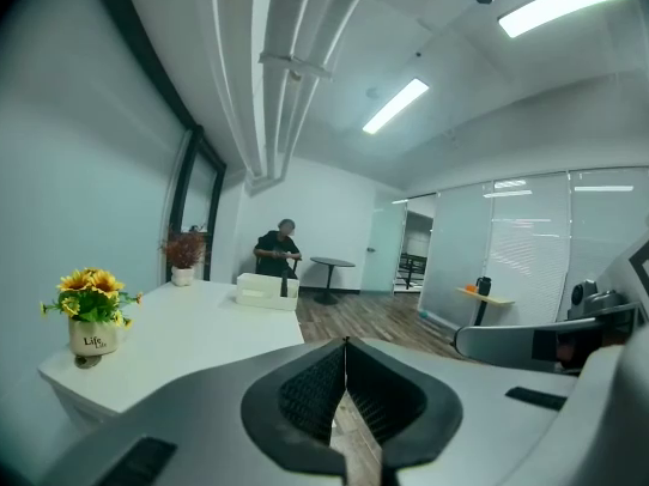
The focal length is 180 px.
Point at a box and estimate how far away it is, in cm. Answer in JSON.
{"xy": [265, 291], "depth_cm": 68.1}
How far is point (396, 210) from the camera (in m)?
4.141
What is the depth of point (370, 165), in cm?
381.6
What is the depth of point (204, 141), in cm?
118.9
